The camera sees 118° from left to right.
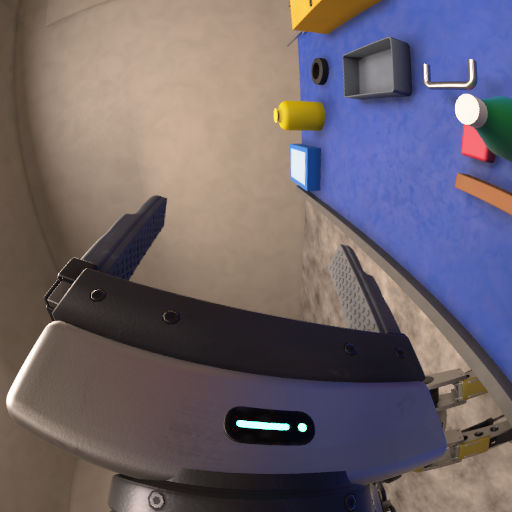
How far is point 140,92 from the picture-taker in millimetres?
2605

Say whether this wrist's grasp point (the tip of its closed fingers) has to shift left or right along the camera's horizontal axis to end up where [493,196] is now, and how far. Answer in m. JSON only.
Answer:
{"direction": "right", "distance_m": 0.342}

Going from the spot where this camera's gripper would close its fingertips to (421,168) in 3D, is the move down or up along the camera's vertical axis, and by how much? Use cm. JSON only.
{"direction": "up", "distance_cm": 16.8}

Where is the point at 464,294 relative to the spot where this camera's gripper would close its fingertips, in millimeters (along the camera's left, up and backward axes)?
(-384, -84, -186)

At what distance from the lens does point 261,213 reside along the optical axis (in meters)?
3.78

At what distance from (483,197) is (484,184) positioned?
2.0 cm

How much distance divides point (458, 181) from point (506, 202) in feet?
0.33

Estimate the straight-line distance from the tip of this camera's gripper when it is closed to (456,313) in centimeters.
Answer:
45.6

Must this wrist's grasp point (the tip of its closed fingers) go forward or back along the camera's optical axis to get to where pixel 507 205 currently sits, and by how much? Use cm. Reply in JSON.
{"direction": "forward", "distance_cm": 5.7}

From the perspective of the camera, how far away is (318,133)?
0.90m

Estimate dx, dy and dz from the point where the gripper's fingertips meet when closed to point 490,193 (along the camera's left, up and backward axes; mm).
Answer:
(-341, 77, -84)

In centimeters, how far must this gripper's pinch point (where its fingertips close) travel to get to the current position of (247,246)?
387.2

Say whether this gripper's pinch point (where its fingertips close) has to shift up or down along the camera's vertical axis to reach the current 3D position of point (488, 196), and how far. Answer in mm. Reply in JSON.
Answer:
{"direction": "up", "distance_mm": 73}

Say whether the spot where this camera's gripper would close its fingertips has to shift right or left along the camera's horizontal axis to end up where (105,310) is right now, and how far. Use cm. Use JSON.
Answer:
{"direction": "left", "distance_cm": 3.5}

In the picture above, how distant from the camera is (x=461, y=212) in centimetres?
33.0

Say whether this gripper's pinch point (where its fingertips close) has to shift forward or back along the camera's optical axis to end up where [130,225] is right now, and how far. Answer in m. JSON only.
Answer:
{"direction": "back", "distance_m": 0.048}

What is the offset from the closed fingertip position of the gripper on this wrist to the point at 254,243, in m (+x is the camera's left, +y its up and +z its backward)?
(0.022, 0.189, -3.861)

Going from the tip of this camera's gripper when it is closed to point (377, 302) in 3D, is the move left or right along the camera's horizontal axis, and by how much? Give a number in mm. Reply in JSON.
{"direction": "right", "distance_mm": 61}

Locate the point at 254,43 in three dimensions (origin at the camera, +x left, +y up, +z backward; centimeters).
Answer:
(2.0, 289.3, -250.9)
